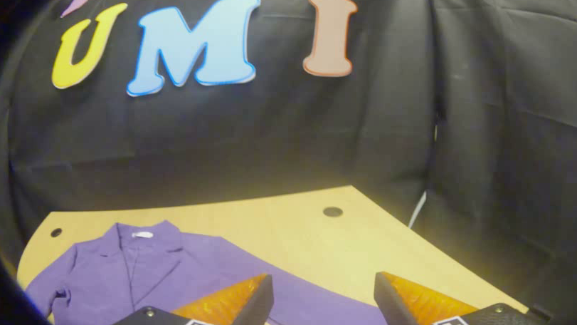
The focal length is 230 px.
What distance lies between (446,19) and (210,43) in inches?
24.43

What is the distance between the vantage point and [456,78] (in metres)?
0.46

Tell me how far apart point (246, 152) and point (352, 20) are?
1.417 feet

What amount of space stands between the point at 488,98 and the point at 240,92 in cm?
63.5

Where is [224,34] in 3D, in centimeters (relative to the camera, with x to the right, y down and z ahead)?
(-13.3, -27.6, 36.3)

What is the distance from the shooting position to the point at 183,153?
41.9cm

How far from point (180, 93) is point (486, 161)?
2.487 ft

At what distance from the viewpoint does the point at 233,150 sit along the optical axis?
0.46 meters

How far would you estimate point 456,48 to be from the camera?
436 mm

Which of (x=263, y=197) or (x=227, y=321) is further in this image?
(x=263, y=197)

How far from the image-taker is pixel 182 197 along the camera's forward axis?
1.483ft

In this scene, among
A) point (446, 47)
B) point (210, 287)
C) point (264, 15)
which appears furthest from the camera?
point (446, 47)

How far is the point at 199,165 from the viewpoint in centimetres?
44.2

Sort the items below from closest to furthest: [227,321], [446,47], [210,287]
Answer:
[227,321] < [210,287] < [446,47]

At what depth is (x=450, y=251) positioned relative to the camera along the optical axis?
0.52 metres

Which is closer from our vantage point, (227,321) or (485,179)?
(227,321)

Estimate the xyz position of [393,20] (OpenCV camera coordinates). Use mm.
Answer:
(259, -440, 449)

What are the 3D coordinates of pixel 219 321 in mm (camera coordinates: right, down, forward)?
(-32, 72, 69)

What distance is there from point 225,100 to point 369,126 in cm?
36.9

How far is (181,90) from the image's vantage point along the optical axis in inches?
14.59

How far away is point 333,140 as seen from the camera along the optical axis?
541mm

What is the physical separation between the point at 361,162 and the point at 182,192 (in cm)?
46.2

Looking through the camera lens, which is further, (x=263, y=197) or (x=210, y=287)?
(x=263, y=197)
